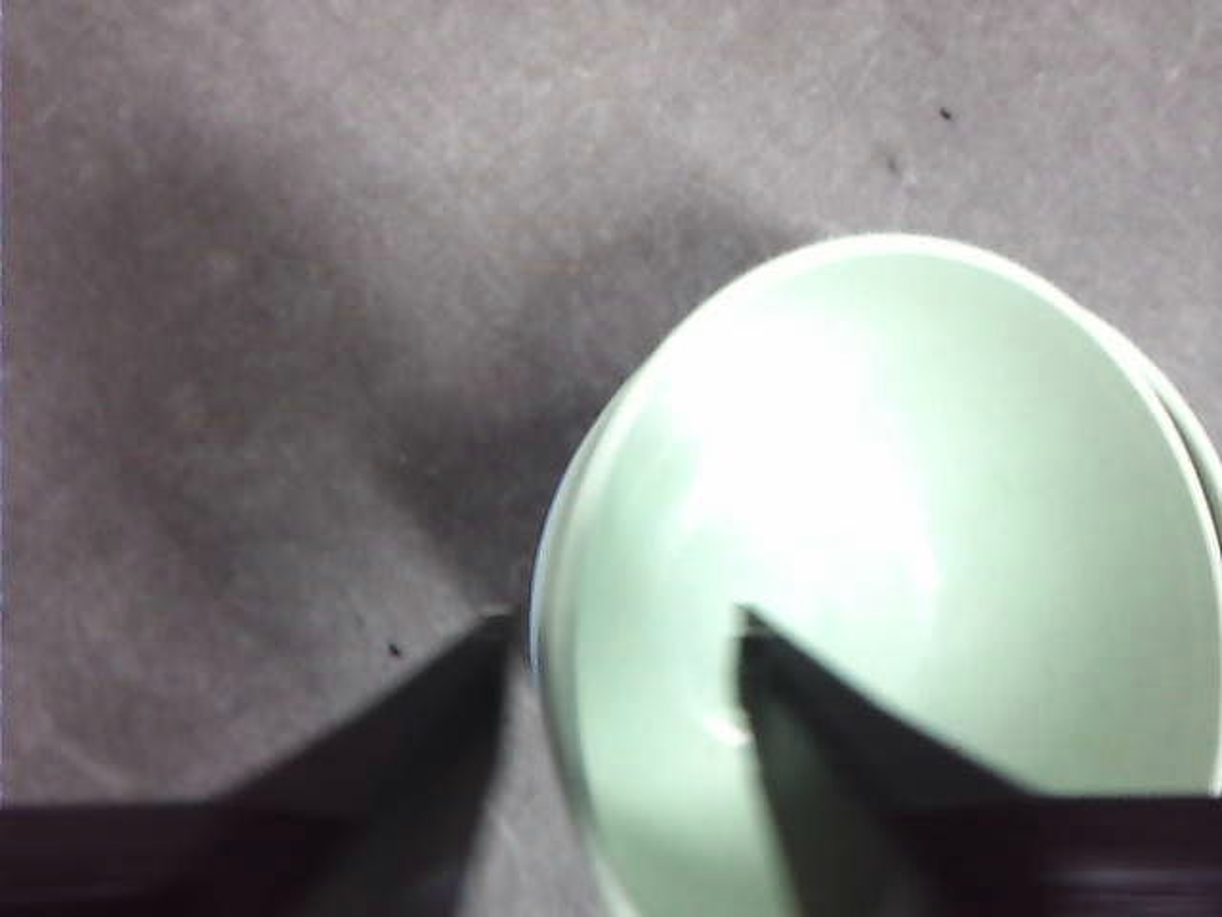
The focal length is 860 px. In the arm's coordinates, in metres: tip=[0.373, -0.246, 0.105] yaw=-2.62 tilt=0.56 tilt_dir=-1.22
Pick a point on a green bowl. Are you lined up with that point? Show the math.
Green bowl: pixel (888, 447)
Spot straight below the gripper: (598, 632)
Error right in the picture ≈ 0.070 m
Error up in the picture ≈ 0.043 m
Picture right, in the arm's axes = (cos(yaw), sin(yaw)) = (cos(-2.62), sin(-2.62)) = (-0.867, -0.498)
Picture up, in the arm's axes = (-sin(yaw), cos(yaw)) = (0.498, -0.867)
Move = error right · picture right + error up · picture up = 0.070 · (-0.867, -0.498) + 0.043 · (0.498, -0.867) = (-0.039, -0.072) m
New position = tip + move = (0.373, -0.246) + (-0.039, -0.072) = (0.334, -0.318) m
Length of the move = √((-0.039)² + (-0.072)²) = 0.082 m
Lined up (within 0.02 m)? 0.082 ≥ 0.02, so no
